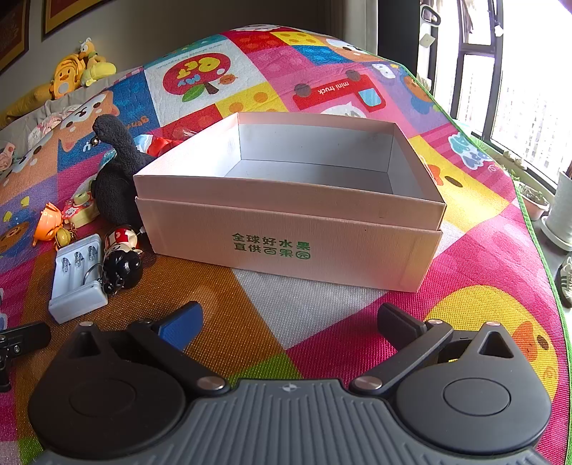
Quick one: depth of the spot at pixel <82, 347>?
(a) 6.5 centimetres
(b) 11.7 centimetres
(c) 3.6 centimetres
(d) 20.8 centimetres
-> (a)
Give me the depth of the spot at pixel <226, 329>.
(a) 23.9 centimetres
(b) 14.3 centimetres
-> (b)
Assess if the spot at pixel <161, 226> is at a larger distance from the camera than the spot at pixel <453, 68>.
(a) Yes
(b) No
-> (b)
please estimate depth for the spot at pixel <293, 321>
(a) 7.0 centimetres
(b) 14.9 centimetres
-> (b)
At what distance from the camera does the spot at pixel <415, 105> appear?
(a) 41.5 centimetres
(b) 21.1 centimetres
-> (a)
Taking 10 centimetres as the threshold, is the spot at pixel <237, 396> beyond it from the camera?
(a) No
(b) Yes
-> (a)
